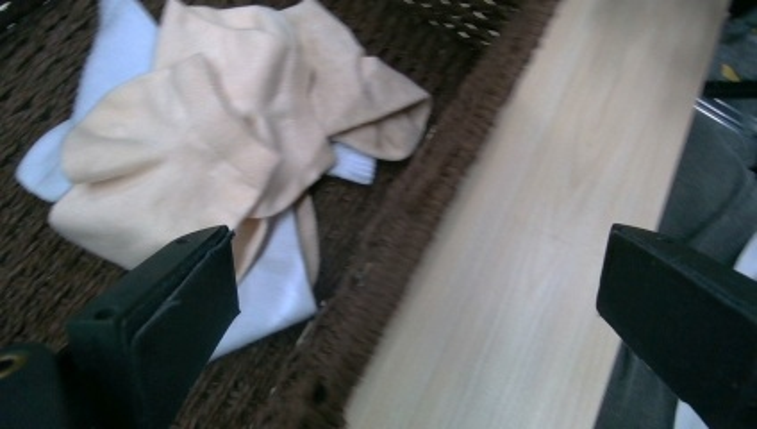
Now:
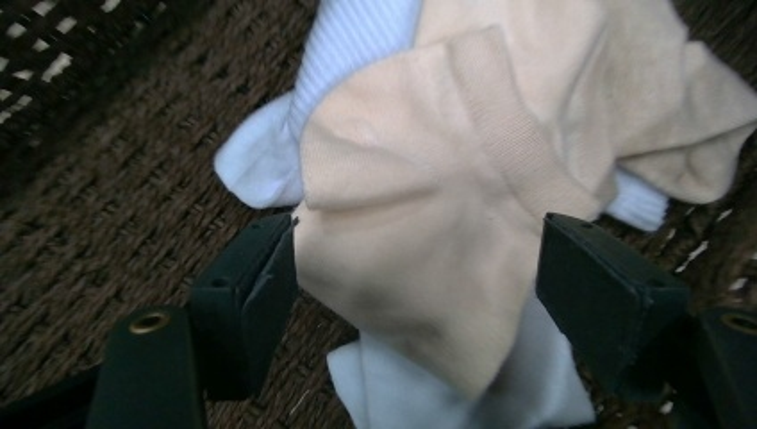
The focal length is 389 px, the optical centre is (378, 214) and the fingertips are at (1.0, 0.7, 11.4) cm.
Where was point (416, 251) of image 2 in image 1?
[154, 202]
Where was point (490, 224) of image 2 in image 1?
[212, 180]
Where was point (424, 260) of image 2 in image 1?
[160, 207]
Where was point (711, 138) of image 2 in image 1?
[389, 115]
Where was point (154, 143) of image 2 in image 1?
out of view
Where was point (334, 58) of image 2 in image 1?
[100, 84]
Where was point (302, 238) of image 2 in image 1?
[69, 205]
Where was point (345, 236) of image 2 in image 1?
[104, 200]
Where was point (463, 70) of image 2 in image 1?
[180, 82]
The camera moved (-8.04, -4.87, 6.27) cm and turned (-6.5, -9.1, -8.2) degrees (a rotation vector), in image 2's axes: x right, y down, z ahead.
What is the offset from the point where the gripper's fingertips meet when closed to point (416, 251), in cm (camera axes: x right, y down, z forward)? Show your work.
Same point in image 1: (154, 202)
Lens distortion: small
Without the rotation = (154, 202) rotated by (6.5, 9.1, 8.2) degrees = (234, 134)
Shift in x = 234 - 416 = -182 px
Pixels from centre = 234 - 378 = -144 px
Depth = (focal length × move right - pixels from centre × move ahead) / shift = (389 × (-8.04) - (-144) × 6.27) / (-182) = (-3127.56 - (-902.88)) / (-182) = -2224.68 / (-182) = 12.2 cm
Right of the camera = (x - centre x) × depth / focal length = (416 - 378) × 12.2 / 389 = 1.2 cm
Down from the camera = (y - centre y) × depth / focal length = (251 - 214) × 12.2 / 389 = 1.2 cm
From the fingertips = (right, down, depth) - fingertips = (1.2, 1.2, 12.2) - (1.0, 0.7, 11.4) = (0.2, 0.5, 0.8) cm
Between the fingers? maybe
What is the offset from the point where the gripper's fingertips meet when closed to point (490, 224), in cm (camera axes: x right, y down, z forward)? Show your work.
Same point in image 1: (212, 180)
Lens distortion: small
Without the rotation = (212, 180) rotated by (6.5, 9.1, 8.2) degrees = (288, 119)
Shift in x = 288 - 490 = -202 px
Pixels from centre = 288 - 378 = -90 px
Depth = (focal length × move right - pixels from centre × move ahead) / shift = (389 × (-8.04) - (-90) × 6.27) / (-202) = (-3127.56 - (-564.3)) / (-202) = -2563.26 / (-202) = 12.7 cm
Right of the camera = (x - centre x) × depth / focal length = (490 - 378) × 12.7 / 389 = 3.7 cm
Down from the camera = (y - centre y) × depth / focal length = (224 - 214) × 12.7 / 389 = 0.3 cm
From the fingertips = (right, down, depth) - fingertips = (3.7, 0.3, 12.7) - (1.0, 0.7, 11.4) = (2.7, -0.4, 1.3) cm
Between the fingers? maybe
